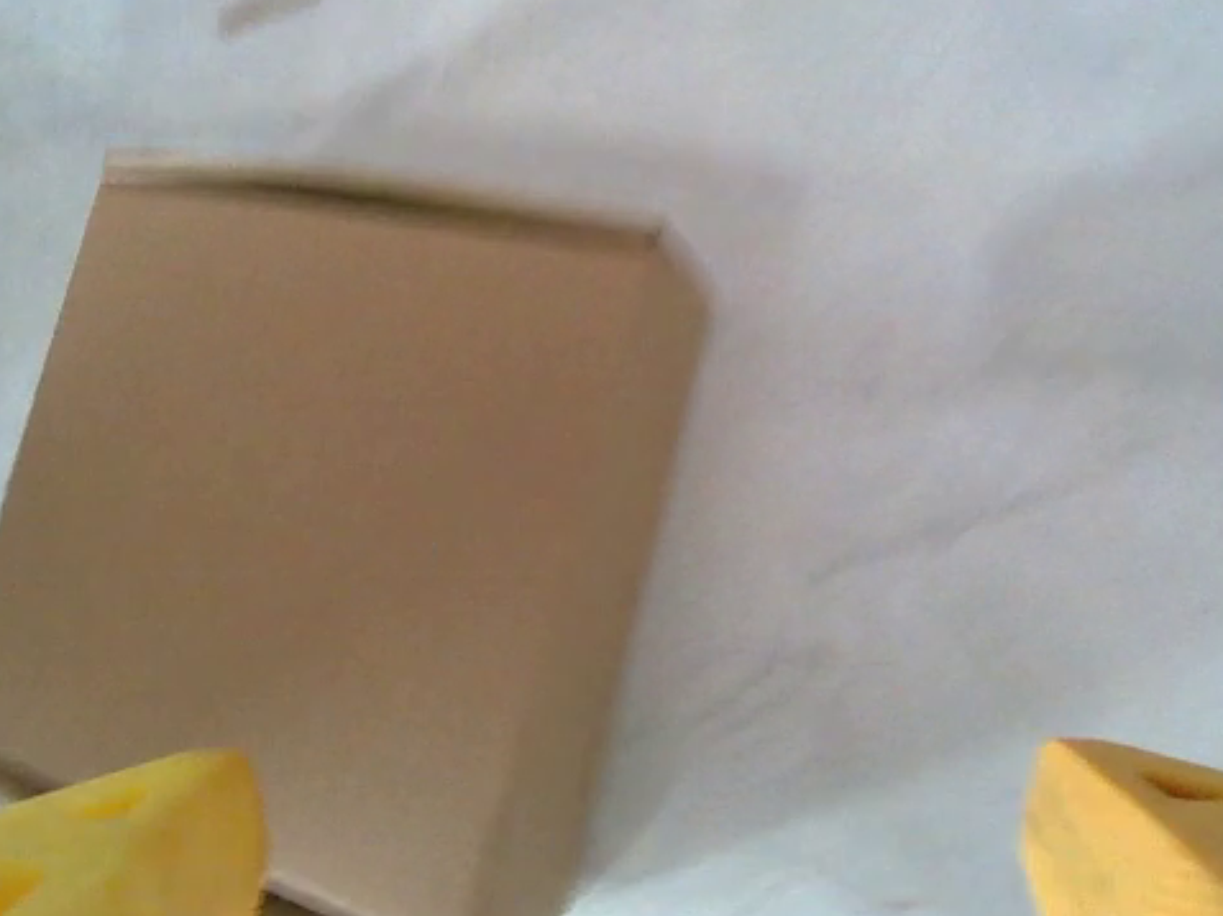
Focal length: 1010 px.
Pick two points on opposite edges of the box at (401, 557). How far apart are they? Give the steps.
True span ≈ 15.5 cm
Edges: (21, 450), (631, 622)
Span in the image = √((631 - 21)² + (622 - 450)²) = 634 px
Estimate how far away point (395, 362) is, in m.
0.214
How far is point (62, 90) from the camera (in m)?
0.340
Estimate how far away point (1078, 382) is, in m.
0.224
